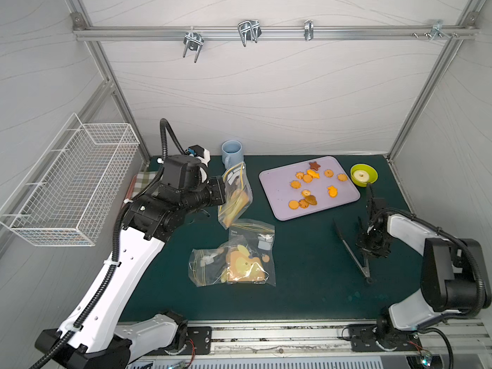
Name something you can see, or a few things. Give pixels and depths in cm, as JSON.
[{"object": "clear zip bag with duck", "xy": [235, 261], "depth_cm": 86.1}]
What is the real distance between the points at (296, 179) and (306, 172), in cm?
6.5
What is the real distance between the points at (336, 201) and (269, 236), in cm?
32.4
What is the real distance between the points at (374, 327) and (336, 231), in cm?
32.8
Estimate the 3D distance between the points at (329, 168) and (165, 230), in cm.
90.3
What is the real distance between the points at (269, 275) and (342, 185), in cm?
52.6
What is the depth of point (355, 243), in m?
0.847
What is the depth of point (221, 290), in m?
0.862
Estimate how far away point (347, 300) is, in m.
0.828
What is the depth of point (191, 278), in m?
0.844
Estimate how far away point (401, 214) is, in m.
0.652
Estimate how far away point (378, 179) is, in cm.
109.0
